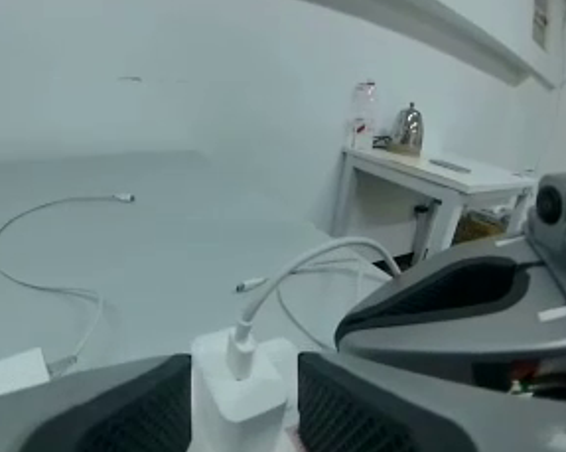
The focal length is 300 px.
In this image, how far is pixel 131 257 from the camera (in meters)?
0.322

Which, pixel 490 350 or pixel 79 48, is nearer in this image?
pixel 490 350

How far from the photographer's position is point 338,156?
4.266ft

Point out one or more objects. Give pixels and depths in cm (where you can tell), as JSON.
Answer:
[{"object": "white charger", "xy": [245, 397], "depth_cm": 10.7}, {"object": "white cable", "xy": [308, 257]}]

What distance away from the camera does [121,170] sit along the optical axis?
2.152 ft

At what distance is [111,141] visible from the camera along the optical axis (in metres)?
0.845

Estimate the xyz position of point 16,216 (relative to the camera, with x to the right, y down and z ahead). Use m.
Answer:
(-0.425, -0.012, 0.371)

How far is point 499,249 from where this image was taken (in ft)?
0.464

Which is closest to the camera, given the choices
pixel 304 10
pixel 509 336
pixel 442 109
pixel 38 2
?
pixel 509 336

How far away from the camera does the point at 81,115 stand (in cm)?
77.1

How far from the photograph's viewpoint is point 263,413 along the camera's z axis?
104 mm

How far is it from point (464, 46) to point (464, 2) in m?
0.339

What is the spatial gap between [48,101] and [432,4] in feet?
5.286

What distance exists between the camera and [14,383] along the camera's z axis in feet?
0.339

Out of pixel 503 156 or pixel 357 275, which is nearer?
pixel 357 275

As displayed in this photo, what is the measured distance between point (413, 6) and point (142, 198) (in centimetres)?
149.3

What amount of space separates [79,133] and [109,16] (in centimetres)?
37.8

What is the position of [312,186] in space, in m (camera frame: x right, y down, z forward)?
(0.130, -0.172, 1.293)
